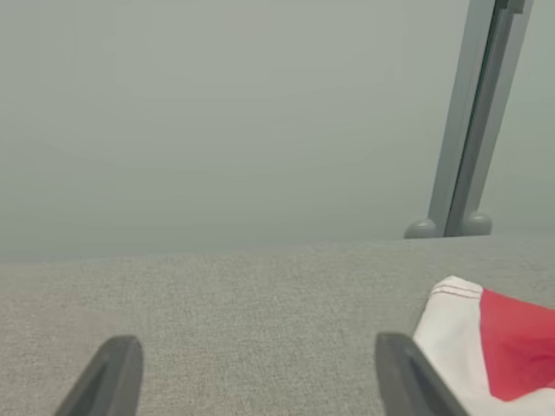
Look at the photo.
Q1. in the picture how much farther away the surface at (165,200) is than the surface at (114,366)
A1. Roughly 0.557 m

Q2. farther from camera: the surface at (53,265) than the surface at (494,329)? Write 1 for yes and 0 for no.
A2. 1

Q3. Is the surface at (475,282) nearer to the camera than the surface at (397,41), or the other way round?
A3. The surface at (475,282)

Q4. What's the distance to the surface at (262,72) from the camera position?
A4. Roughly 0.615 m

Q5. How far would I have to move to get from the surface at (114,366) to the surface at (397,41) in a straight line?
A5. Roughly 0.592 m

